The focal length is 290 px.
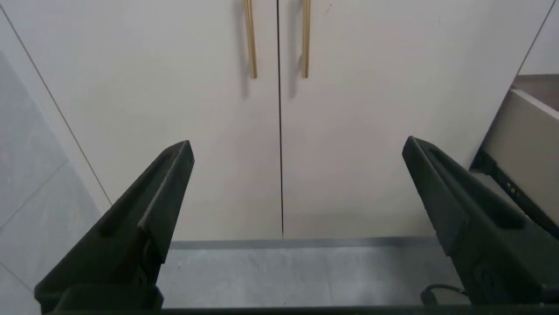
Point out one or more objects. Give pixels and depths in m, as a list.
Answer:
- cupboard doors (367, 131): 0.495 m

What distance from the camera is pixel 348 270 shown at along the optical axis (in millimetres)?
739

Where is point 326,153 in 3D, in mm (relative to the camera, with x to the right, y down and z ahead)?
(86, -12, 521)

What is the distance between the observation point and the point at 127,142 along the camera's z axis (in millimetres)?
498

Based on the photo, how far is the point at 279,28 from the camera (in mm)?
389

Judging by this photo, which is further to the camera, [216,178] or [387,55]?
[216,178]

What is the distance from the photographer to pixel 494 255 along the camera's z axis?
75mm

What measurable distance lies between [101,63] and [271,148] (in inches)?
11.34

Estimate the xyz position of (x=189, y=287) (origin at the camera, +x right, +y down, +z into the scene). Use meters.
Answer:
(-0.226, 0.320, 0.718)

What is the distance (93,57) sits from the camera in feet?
1.34

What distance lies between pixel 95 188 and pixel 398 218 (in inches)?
25.17

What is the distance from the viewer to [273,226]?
0.64m

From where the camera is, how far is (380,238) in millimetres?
767

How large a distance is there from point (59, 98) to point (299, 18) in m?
0.39

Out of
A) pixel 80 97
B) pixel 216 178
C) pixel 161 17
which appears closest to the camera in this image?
pixel 161 17

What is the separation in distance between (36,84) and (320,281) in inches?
27.49

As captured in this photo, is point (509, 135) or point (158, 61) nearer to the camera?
point (158, 61)

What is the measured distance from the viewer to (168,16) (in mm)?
378
